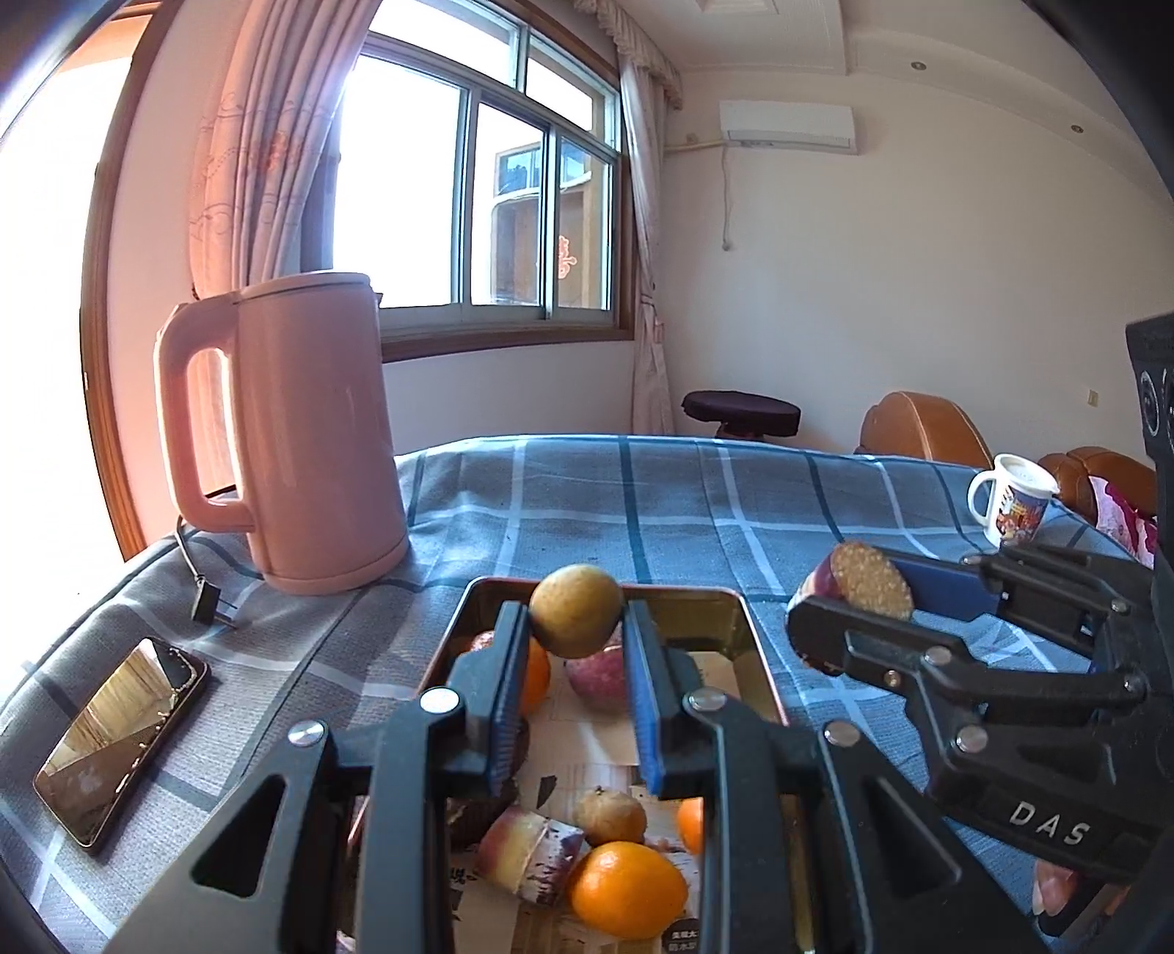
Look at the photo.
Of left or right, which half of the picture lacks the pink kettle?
right
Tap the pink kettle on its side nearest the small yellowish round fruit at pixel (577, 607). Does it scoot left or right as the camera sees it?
left
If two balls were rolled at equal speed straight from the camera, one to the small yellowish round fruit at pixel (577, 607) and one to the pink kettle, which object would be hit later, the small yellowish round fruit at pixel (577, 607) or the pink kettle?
the pink kettle
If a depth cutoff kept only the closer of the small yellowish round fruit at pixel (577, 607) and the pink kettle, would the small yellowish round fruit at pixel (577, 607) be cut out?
no
